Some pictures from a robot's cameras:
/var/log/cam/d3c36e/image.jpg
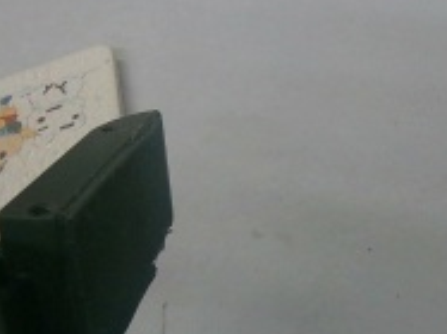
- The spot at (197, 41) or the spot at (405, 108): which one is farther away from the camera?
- The spot at (197, 41).
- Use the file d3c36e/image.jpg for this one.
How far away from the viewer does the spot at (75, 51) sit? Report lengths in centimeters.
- 18 cm.
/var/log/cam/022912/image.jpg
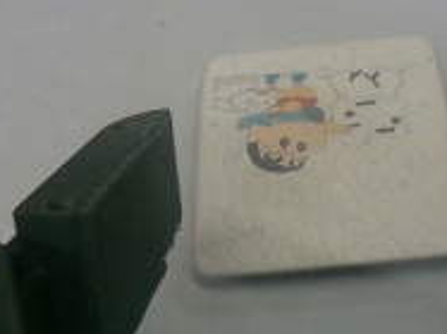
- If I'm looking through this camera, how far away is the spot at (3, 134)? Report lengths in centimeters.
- 14 cm.
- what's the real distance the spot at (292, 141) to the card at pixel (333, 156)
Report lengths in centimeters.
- 1 cm.
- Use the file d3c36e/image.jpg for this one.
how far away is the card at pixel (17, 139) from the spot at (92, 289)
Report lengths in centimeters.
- 10 cm.
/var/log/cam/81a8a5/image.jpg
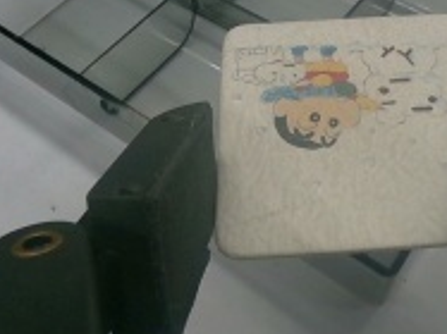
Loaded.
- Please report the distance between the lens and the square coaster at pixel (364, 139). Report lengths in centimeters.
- 9 cm.
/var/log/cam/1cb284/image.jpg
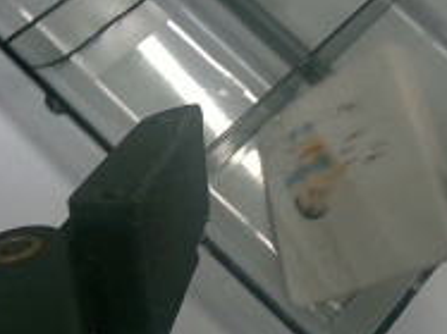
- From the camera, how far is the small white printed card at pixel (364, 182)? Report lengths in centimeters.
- 12 cm.
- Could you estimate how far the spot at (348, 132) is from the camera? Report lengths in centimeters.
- 13 cm.
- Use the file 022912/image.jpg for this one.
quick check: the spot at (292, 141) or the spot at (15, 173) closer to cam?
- The spot at (292, 141).
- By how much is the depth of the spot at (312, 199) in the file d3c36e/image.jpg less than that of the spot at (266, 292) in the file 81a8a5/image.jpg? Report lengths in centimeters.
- 3 cm.
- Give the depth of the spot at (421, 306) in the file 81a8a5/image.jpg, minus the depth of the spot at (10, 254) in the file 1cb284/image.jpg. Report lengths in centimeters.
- 8 cm.
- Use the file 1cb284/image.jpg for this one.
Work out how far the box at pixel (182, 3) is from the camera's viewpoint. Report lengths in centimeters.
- 18 cm.
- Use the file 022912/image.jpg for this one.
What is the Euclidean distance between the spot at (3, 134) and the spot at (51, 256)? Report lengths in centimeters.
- 8 cm.
